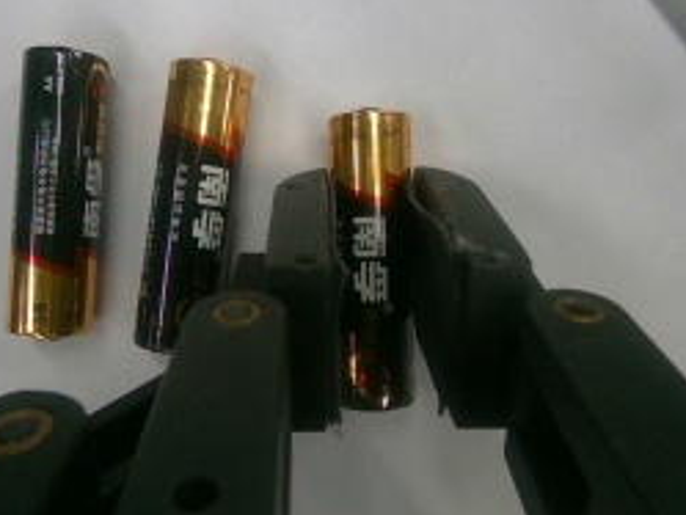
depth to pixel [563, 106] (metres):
0.108
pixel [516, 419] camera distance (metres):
0.076
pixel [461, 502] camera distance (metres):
0.112
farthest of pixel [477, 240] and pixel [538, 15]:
pixel [538, 15]
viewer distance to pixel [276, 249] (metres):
0.078
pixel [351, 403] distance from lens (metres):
0.094
